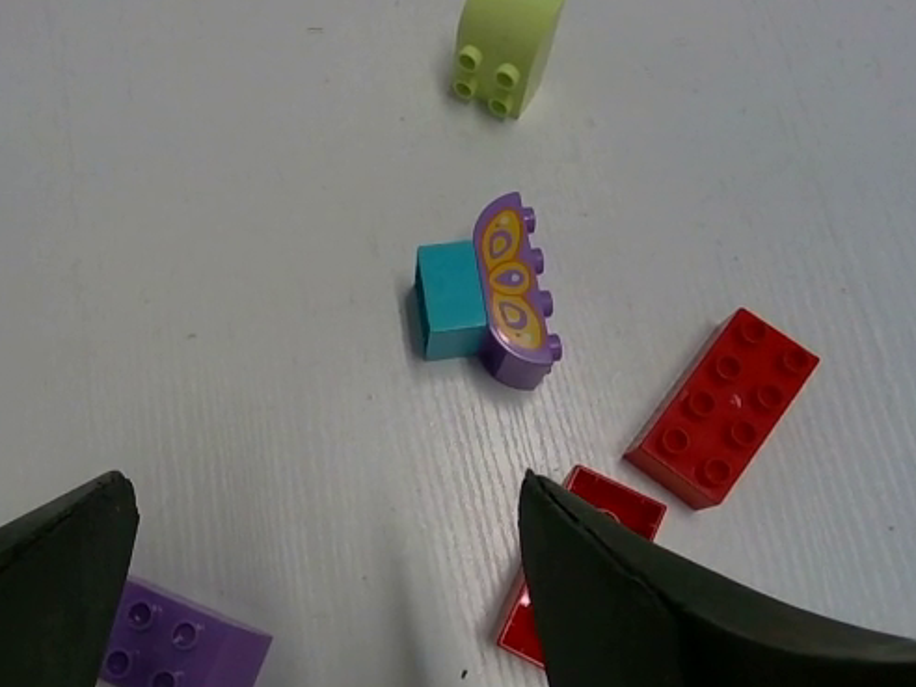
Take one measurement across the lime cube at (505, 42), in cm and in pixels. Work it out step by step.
True span ≈ 3.5 cm
Edge pixels: (458, 27), (548, 57)
Span in pixels = √((548 - 458)² + (57 - 27)²) = 95 px
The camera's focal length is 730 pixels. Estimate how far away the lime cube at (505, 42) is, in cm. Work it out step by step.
Distance = focal length × true span / span in pixels = 730 × 3.5 / 95 = 26.9 cm
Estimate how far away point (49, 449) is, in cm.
27.1
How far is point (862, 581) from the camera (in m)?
0.245
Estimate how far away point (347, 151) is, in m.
0.294
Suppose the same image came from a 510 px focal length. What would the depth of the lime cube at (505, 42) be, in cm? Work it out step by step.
Distance = focal length × true span / span in pixels = 510 × 3.5 / 95 = 18.8 cm
